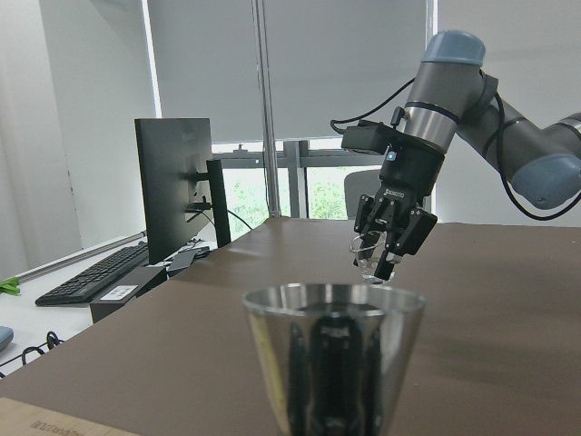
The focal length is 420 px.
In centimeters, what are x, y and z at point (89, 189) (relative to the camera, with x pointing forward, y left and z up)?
(230.6, 110.2, 17.0)

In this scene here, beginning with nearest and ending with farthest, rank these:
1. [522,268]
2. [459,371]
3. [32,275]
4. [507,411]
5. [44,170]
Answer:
[507,411] < [459,371] < [522,268] < [32,275] < [44,170]

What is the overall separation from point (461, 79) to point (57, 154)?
2161mm

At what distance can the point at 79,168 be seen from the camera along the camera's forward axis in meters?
2.242

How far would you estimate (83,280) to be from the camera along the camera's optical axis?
1.164 meters

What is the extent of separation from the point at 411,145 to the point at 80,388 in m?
0.535

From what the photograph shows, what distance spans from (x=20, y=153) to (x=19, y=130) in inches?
4.65

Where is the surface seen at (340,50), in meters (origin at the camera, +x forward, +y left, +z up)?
(2.408, -0.284, 0.970)

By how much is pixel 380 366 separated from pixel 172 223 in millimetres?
874

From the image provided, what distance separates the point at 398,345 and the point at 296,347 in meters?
0.051

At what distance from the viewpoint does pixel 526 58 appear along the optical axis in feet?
6.590

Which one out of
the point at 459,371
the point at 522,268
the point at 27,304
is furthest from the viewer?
the point at 27,304

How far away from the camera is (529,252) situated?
96.8cm

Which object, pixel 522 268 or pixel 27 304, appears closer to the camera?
pixel 522 268

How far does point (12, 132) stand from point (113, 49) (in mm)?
738

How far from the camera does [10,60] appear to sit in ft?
6.952

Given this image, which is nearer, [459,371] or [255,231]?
[459,371]

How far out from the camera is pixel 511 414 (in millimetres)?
460

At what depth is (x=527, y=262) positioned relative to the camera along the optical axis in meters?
0.911

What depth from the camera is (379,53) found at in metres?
2.350

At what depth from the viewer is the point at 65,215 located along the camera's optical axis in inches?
88.16

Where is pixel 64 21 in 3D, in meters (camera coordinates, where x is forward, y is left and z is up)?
(2.161, 1.163, 1.025)

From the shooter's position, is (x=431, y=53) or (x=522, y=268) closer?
(x=431, y=53)
